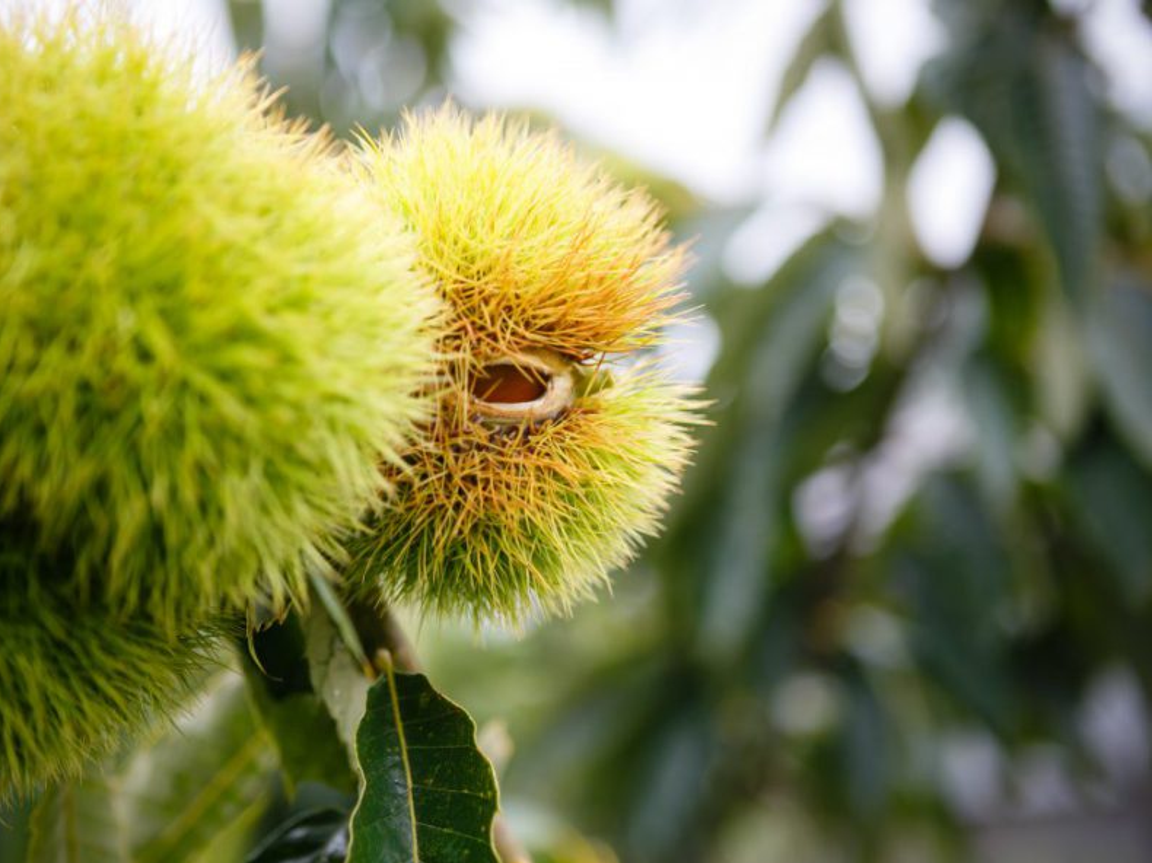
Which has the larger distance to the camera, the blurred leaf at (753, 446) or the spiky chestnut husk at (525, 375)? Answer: blurred leaf
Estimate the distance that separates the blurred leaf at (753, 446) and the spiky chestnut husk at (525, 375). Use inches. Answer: 9.9
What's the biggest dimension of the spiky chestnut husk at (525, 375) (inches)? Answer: 3.4
